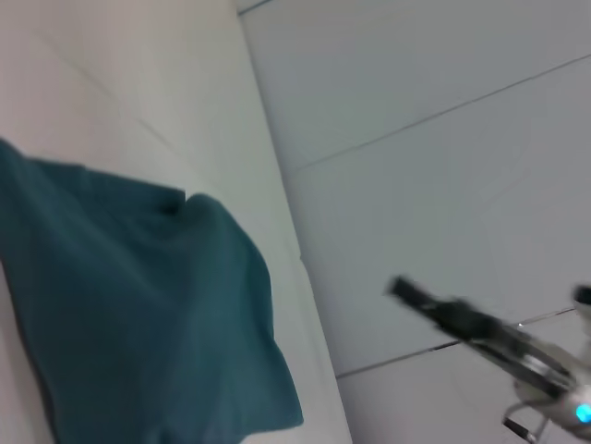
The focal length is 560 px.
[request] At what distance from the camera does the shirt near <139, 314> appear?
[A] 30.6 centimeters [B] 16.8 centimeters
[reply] A
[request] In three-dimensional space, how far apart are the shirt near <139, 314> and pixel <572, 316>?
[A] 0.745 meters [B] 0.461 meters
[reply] A
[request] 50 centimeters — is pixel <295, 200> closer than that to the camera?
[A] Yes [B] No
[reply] B
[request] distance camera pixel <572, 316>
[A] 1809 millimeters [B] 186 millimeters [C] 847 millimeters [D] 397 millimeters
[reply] C
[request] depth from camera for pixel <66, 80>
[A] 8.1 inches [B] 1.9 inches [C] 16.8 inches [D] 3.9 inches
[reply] C
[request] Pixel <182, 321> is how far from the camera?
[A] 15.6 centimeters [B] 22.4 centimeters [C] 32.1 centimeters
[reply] C
